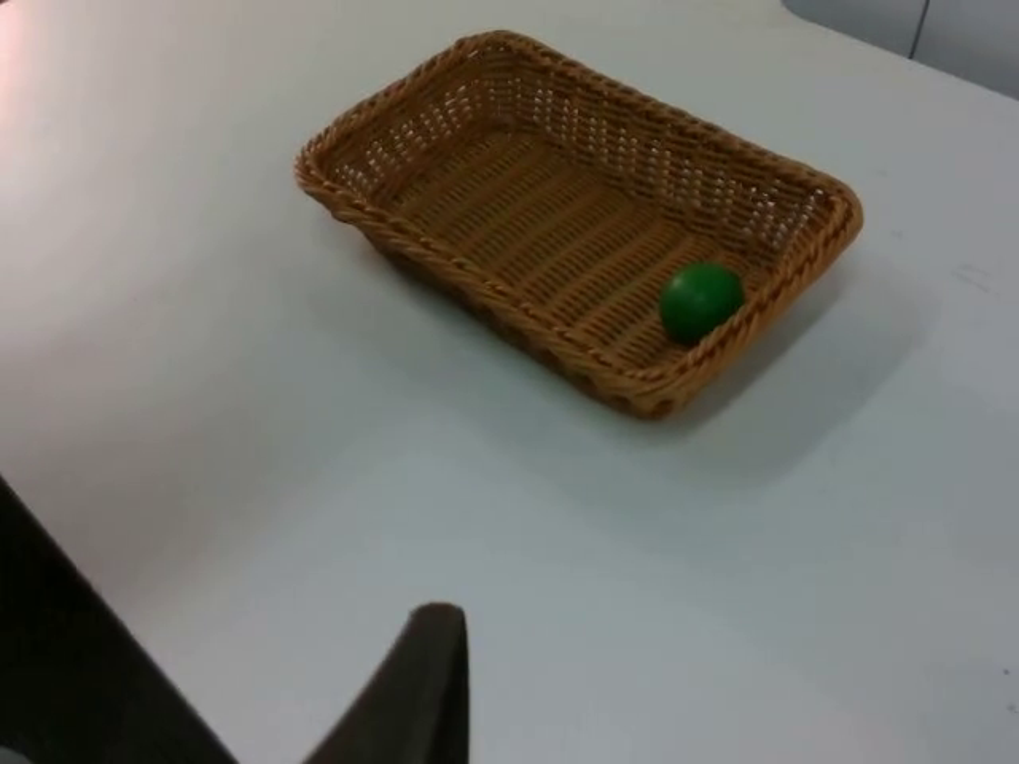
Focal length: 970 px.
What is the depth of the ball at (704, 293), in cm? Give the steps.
Physical span ≈ 4.5 cm
Endpoints: (663, 325), (733, 272)
Apparent span = √((733 − 663)² + (325 − 272)²) = 88 px
Distance from the camera = focal length × physical span / apparent span = 970 × 4.5 / 88 = 49.6 cm
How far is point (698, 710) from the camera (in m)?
0.405
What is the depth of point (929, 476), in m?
0.482
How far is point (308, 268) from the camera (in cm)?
60.0
